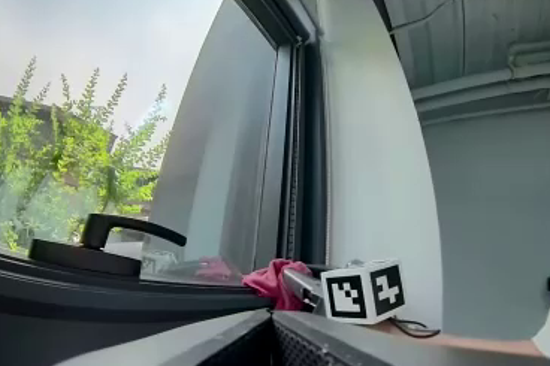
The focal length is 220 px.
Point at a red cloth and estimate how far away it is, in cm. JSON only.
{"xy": [265, 281], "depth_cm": 36.8}
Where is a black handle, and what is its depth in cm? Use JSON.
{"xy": [96, 232], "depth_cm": 19.9}
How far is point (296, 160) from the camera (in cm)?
50.7
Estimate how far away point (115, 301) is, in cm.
17.3
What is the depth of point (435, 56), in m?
1.344
